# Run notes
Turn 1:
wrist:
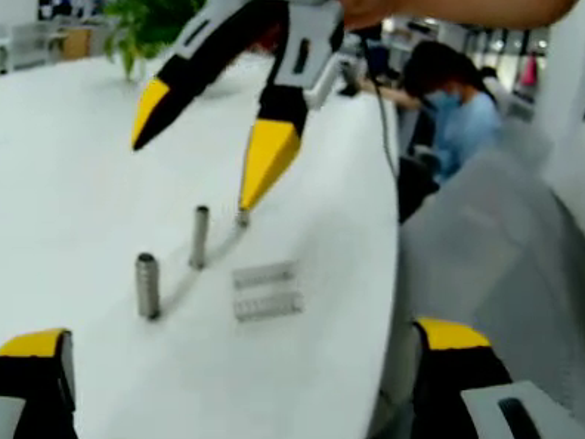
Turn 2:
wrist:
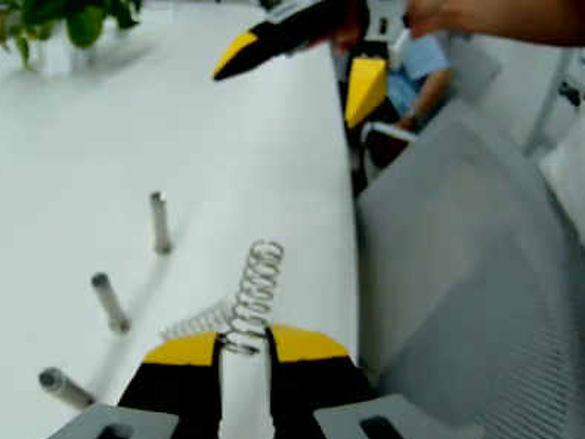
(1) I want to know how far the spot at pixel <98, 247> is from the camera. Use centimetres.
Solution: Approximately 23.2 cm.
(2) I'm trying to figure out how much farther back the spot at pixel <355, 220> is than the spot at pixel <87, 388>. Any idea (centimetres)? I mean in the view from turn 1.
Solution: Approximately 24.2 cm.
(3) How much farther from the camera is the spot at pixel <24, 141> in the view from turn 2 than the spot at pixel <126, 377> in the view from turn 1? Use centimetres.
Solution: 14.2 cm.
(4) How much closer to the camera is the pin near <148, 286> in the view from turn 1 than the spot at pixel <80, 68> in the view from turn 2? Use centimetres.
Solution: 31.3 cm.
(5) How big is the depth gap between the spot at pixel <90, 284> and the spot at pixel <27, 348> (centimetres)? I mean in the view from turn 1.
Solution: Approximately 14.0 cm.
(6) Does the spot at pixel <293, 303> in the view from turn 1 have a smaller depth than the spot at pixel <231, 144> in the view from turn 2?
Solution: Yes.
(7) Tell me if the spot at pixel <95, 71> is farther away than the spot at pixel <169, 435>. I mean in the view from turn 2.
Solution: Yes.
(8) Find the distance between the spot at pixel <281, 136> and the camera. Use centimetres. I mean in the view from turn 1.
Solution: Approximately 15.4 cm.
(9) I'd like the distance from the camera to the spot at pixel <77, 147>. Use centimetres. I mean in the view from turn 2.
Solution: Approximately 31.6 cm.
